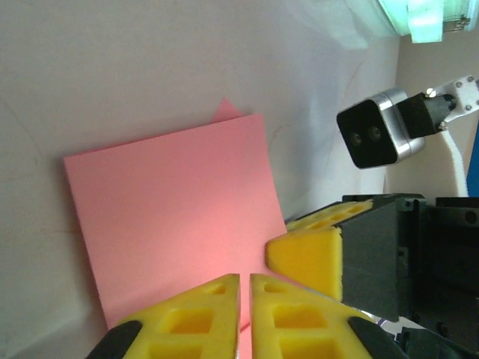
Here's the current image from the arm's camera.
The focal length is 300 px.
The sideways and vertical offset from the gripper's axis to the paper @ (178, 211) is 2.6 centimetres to the left and 1.0 centimetres up.
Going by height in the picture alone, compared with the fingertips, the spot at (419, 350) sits lower.
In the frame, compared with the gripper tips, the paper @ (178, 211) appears higher.
